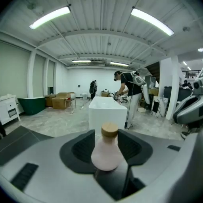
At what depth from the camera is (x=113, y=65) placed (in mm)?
3947

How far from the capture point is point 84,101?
3.82m

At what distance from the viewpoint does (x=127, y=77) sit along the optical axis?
1039 mm

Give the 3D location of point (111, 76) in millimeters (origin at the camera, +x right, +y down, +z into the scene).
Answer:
(761, -1946, 4333)

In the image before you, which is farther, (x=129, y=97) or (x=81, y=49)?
(x=81, y=49)

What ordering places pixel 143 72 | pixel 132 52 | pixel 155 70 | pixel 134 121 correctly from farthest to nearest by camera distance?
pixel 143 72 → pixel 155 70 → pixel 132 52 → pixel 134 121

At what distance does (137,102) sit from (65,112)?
2279 millimetres

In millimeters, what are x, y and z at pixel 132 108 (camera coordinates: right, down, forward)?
(615, 141, 1101)

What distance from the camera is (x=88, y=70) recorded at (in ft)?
14.00

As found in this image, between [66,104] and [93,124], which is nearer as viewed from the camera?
[93,124]

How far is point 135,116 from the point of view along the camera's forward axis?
1901 millimetres

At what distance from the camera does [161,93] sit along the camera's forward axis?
6.637 feet

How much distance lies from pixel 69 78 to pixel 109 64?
327.8 cm

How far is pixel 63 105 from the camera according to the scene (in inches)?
87.36

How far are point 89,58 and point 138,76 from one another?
138.32 inches

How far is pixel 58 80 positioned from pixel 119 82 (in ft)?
14.16

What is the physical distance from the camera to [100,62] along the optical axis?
11.266 feet
